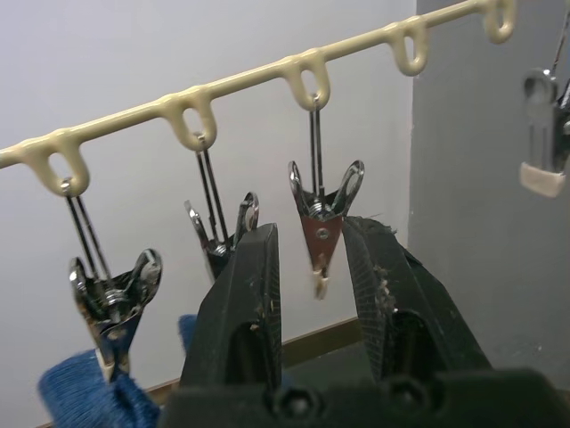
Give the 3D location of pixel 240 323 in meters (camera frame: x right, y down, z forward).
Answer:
(-0.009, 0.020, 0.065)

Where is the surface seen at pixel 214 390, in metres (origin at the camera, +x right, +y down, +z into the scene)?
(-0.011, 0.026, 0.052)

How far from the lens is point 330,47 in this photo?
0.591ft

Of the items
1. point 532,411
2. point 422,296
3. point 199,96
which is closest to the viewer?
point 532,411

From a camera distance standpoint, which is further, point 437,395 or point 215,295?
point 215,295

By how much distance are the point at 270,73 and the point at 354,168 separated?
0.076 metres

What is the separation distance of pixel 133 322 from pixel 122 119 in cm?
11.3

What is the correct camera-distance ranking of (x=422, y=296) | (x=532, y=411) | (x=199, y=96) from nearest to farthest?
(x=532, y=411)
(x=422, y=296)
(x=199, y=96)

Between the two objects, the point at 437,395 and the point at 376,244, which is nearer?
the point at 437,395

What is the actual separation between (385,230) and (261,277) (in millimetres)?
34

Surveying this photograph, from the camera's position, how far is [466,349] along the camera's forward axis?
2.38 inches

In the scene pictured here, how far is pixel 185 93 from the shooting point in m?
0.171

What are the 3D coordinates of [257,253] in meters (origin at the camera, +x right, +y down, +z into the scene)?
(-0.007, 0.009, 0.083)

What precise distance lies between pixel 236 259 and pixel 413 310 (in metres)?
0.039

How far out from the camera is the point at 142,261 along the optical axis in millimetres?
232

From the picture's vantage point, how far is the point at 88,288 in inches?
7.63

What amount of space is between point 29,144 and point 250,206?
0.344ft

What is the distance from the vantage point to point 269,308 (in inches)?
2.75

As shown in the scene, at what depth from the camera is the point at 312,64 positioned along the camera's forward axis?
18.4cm

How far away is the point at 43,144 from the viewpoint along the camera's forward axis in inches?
6.22

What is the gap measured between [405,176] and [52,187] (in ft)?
2.833

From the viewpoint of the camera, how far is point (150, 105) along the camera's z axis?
168 mm
